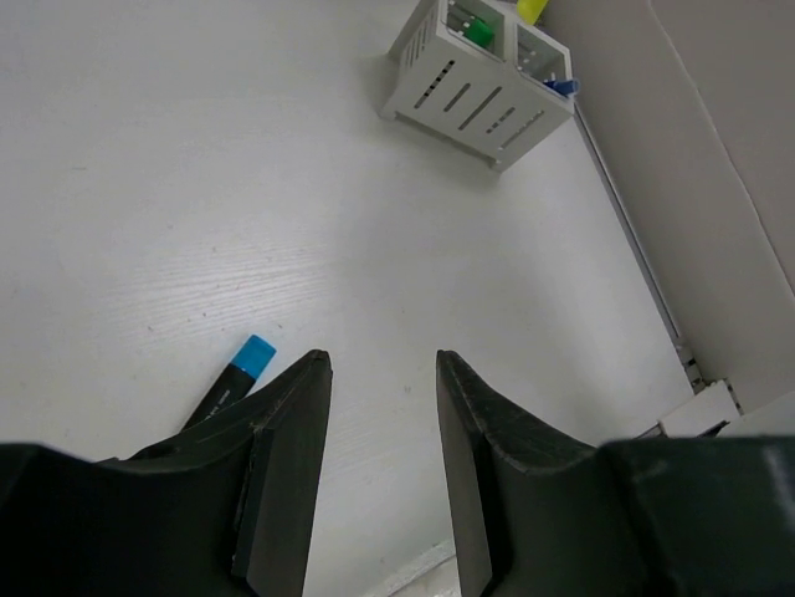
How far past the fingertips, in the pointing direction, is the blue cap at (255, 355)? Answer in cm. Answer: About 14.4 cm
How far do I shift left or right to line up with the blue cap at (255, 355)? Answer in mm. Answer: 116 mm to the left
